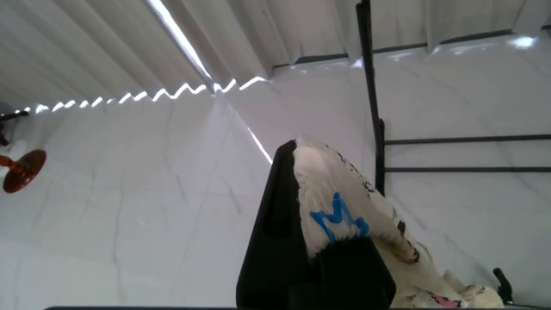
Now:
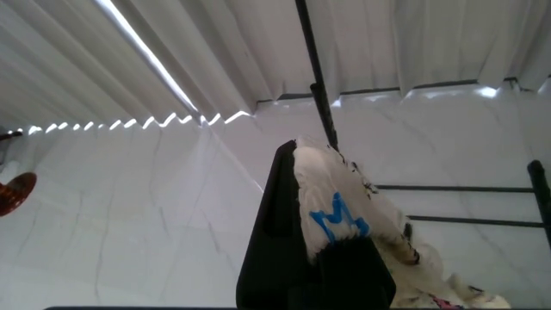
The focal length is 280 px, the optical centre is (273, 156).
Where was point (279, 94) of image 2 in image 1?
[296, 57]
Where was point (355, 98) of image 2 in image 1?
[377, 58]
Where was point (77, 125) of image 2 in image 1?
[85, 102]
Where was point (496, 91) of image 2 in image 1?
[532, 41]
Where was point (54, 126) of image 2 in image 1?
[61, 104]
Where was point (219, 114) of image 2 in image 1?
[234, 81]
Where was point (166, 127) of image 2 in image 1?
[177, 99]
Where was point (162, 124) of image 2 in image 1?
[173, 96]
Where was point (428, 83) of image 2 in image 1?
[458, 37]
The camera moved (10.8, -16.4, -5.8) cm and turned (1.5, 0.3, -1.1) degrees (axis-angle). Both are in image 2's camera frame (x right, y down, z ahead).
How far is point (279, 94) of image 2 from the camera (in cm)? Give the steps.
Same point in image 1: (296, 57)
Lens distortion: small
Without the rotation = (296, 57) rotated by (-1.5, -0.3, 1.1) degrees = (296, 66)
Shift in y = 66 - 94 = -28 px
Pixels from centre = 66 - 156 = -90 px
Depth = (focal length * move down - pixels from centre * move ahead) / shift = (280 * (-16.4) - (-90) * (-5.8)) / (-28) = (-4592 - 522) / (-28) = -5114 / (-28) = 182.6 cm
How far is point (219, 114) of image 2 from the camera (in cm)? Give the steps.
Same point in image 1: (234, 81)
Lens distortion: small
Without the rotation = (234, 81) rotated by (-1.5, -0.3, 1.1) degrees = (234, 88)
Shift in y = 88 - 114 = -26 px
Pixels from centre = 88 - 156 = -68 px
Depth = (focal length * move down - pixels from centre * move ahead) / shift = (280 * (-16.4) - (-68) * (-5.8)) / (-26) = (-4592 - 394.4) / (-26) = -4986.4 / (-26) = 191.8 cm
